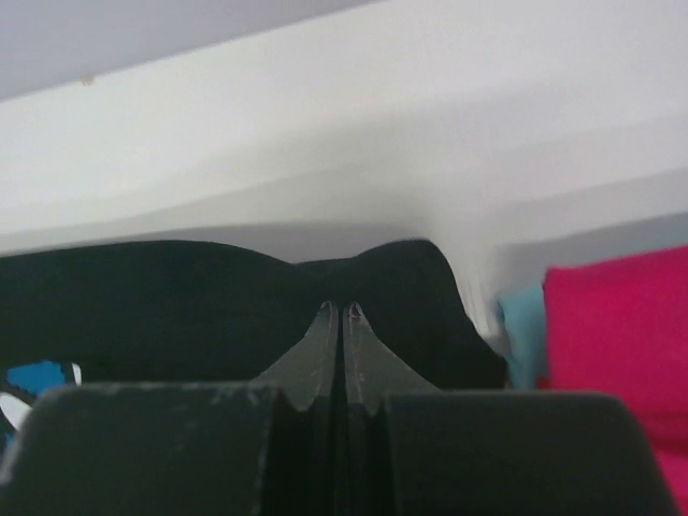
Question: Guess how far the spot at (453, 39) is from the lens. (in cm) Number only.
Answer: 23.7

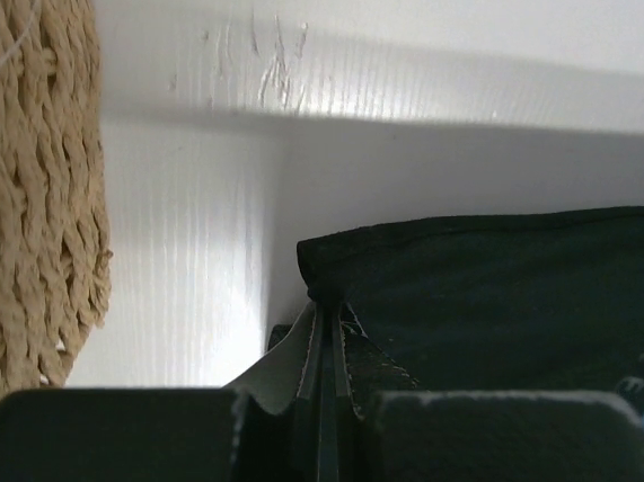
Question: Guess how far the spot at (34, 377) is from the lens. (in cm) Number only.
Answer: 14.1

